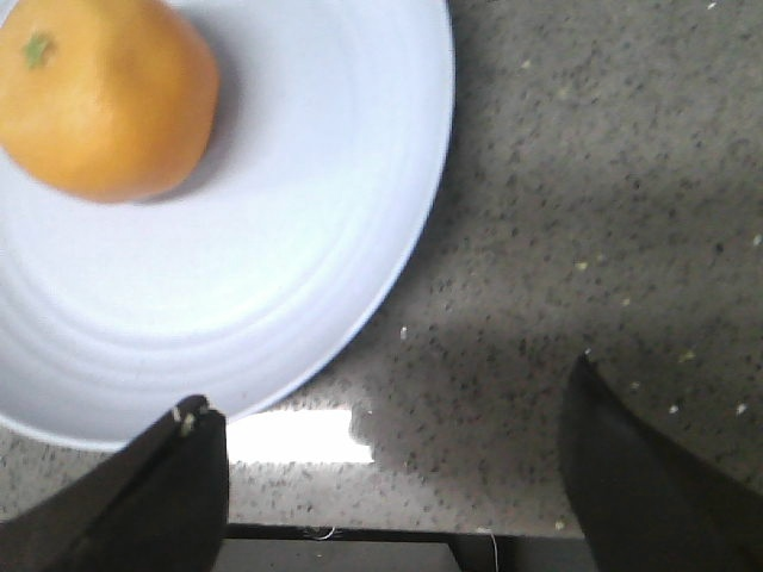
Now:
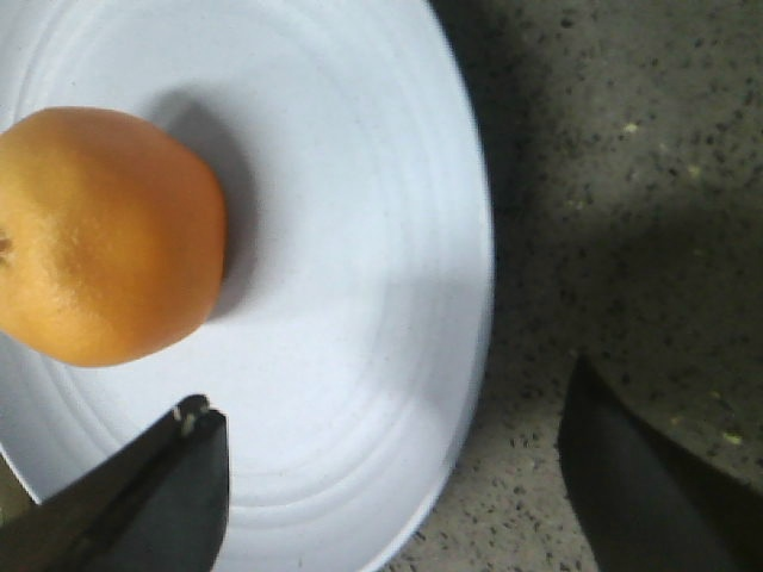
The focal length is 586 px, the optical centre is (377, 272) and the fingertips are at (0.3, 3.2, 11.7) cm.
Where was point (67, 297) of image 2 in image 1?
[107, 92]
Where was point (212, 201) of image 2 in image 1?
[212, 80]
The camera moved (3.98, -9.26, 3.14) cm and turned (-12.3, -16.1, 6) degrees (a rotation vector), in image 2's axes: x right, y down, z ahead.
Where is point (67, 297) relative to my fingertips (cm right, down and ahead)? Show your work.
Same point in image 1: (107, 92)
Lens distortion: small
Corrected for the turn = (107, 92) rotated by (12.3, 16.1, -6) degrees = (251, -12)
Disparity in y = -12 - 297 = -309 px
Pixels from centre = -12 - 272 = -284 px
Depth = (focal length · move down - pixels from centre · move ahead) / disparity = (586 · (-9.26) - (-284) · 3.14) / (-309) = (-5426.36 - (-891.76)) / (-309) = -4534.6 / (-309) = 14.7 cm
Right of the camera = (x - centre x) · depth / focal length = (67 - 377) · 14.7 / 586 = -7.8 cm
Down from the camera = (y - centre y) · depth / focal length = (297 - 272) · 14.7 / 586 = 0.6 cm
From the fingertips = (right, down, depth) - fingertips = (-7.8, 0.6, 14.7) - (0.3, 3.2, 11.7) = (-8.1, -2.6, 3.0) cm
Between the fingers? no
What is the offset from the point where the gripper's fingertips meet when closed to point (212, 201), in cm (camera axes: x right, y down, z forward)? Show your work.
Same point in image 1: (212, 80)
Lens distortion: small
Corrected for the turn = (212, 80) rotated by (12.3, 16.1, -6) degrees = (347, -49)
Disparity in y = -49 - 201 = -250 px
Pixels from centre = -49 - 272 = -321 px
Depth = (focal length · move down - pixels from centre · move ahead) / disparity = (586 · (-9.26) - (-321) · 3.14) / (-250) = (-5426.36 - (-1007.94)) / (-250) = -4418.42 / (-250) = 17.7 cm
Right of the camera = (x - centre x) · depth / focal length = (212 - 377) · 17.7 / 586 = -5.0 cm
Down from the camera = (y - centre y) · depth / focal length = (201 - 272) · 17.7 / 586 = -2.1 cm
From the fingertips = (right, down, depth) - fingertips = (-5.0, -2.1, 17.7) - (0.3, 3.2, 11.7) = (-5.3, -5.3, 6.0) cm
Between the fingers? no
